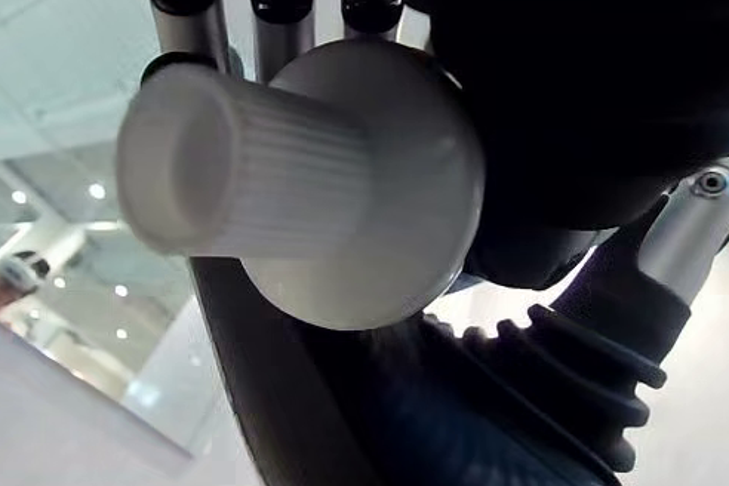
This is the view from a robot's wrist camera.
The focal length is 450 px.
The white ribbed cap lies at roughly 5.2 cm from the camera.
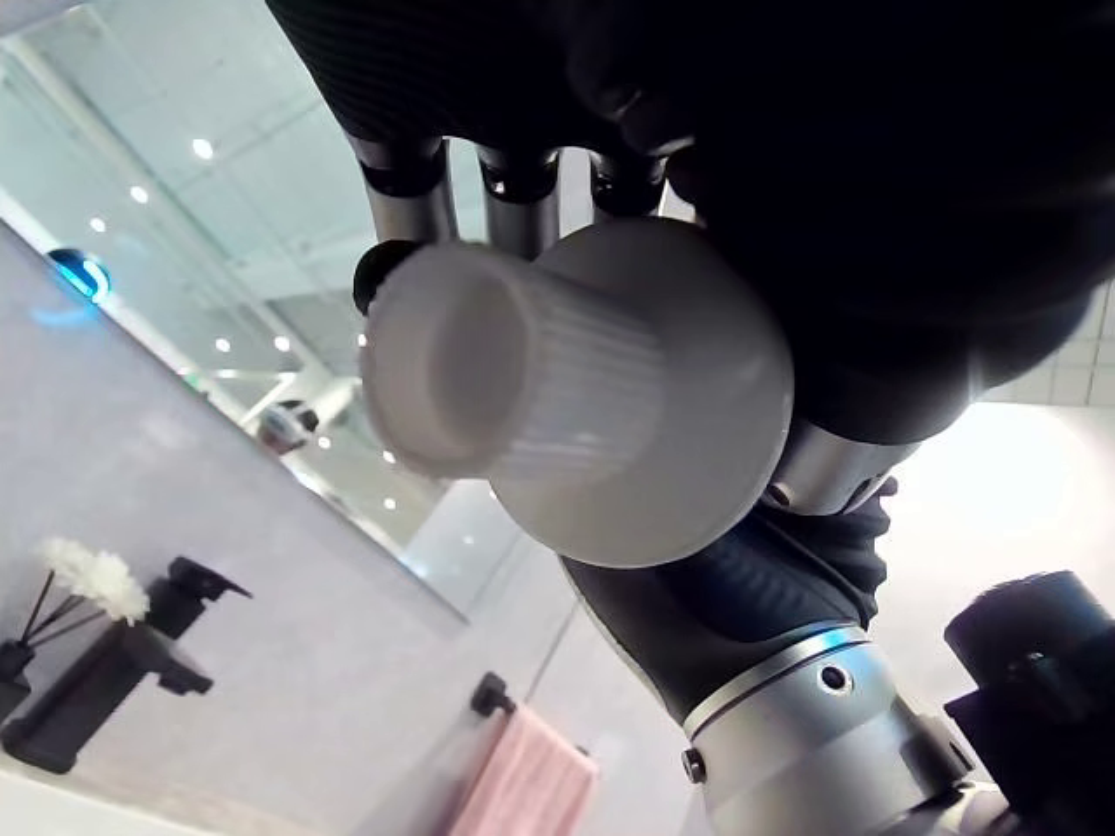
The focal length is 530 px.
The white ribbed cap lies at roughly 5.2 cm from the camera.
